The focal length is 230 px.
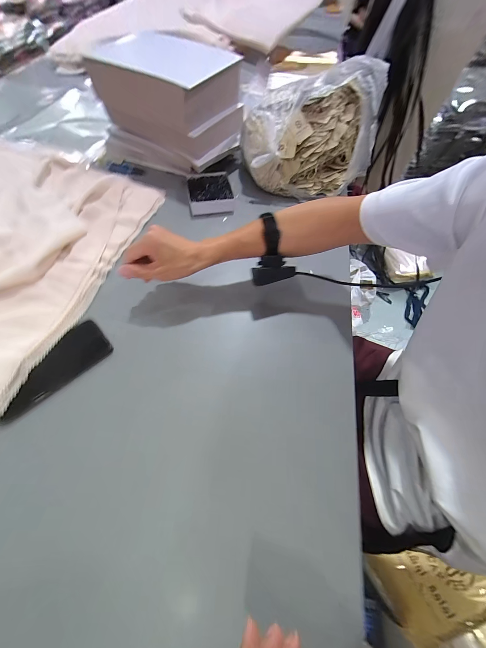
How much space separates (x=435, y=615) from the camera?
2.064 ft

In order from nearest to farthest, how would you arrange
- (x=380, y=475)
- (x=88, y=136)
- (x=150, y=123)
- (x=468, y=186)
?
(x=468, y=186) → (x=380, y=475) → (x=150, y=123) → (x=88, y=136)

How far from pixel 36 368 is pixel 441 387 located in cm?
56.7

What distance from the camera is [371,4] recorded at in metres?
0.771

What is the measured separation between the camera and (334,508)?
0.339 meters

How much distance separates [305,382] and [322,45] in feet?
6.237

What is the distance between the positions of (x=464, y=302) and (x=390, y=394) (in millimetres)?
210

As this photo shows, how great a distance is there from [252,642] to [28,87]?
1.532 metres

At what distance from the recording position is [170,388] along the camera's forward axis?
0.428m

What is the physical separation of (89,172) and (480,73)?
2.183 metres

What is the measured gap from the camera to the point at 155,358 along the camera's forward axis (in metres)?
0.424

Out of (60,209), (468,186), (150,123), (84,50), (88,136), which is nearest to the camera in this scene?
(468,186)

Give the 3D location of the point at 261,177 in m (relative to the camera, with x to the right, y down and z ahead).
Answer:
(0.044, -0.344, 0.553)

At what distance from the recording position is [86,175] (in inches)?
21.89

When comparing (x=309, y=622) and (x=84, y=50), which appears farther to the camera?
(x=84, y=50)

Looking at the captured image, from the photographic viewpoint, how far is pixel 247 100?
884 mm

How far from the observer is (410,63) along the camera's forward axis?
0.798 metres

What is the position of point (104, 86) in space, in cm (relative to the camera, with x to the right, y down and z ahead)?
(-29.2, -49.9, 49.3)

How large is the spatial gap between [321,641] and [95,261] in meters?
0.620

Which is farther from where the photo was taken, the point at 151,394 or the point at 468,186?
the point at 151,394

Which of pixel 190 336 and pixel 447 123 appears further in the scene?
pixel 447 123

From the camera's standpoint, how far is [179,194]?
0.559 m

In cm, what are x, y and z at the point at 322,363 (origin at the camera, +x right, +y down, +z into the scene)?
(14.7, 7.3, 43.4)
